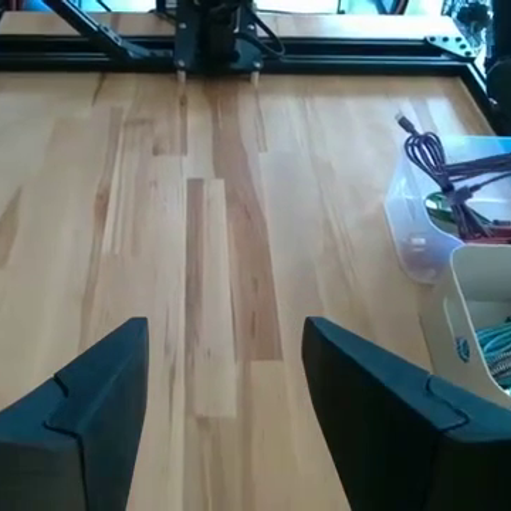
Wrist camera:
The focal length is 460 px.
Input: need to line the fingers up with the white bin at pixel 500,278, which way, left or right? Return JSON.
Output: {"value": "right"}
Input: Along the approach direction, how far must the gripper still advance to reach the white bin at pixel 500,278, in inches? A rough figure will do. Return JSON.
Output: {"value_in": 11}
